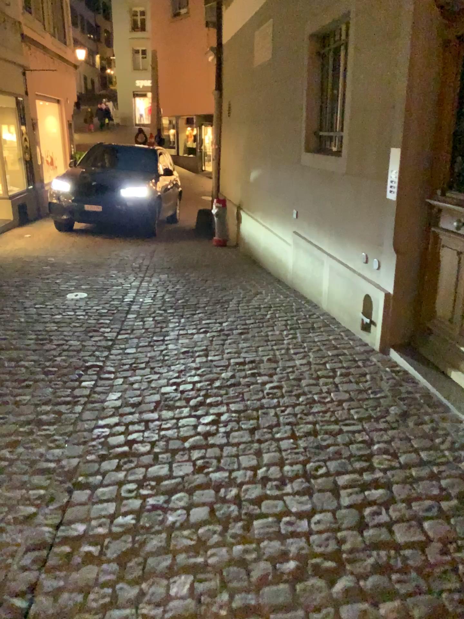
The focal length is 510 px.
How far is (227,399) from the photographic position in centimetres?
289

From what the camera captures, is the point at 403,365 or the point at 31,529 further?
the point at 403,365

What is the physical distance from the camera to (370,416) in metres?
2.59

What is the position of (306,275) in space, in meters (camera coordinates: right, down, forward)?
(0.72, -0.26, 4.86)

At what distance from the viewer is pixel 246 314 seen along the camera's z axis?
14.5ft

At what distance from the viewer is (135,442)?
2502 millimetres

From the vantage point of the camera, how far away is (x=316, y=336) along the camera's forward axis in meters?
3.79

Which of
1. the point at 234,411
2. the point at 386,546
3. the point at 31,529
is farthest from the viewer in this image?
the point at 234,411

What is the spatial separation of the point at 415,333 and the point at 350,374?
58 centimetres

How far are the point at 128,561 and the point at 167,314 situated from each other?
9.40 ft

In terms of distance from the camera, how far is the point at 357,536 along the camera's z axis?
1785 mm

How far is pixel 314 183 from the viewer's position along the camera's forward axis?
4.63 m

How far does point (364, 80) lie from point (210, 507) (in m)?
2.87

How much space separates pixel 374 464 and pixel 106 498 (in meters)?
1.14

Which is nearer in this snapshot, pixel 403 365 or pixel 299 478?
pixel 299 478

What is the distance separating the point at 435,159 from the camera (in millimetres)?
2955

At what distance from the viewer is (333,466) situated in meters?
2.19

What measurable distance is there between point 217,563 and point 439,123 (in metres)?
2.55

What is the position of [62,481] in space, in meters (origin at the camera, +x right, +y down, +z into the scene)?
(-0.74, 0.78, 2.23)

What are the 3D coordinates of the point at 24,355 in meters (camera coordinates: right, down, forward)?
(-1.47, 0.37, 3.62)

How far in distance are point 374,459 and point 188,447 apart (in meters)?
0.85

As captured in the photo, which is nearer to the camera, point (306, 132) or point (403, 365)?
point (403, 365)

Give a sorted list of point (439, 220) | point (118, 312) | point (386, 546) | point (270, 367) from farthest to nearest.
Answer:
1. point (118, 312)
2. point (270, 367)
3. point (439, 220)
4. point (386, 546)
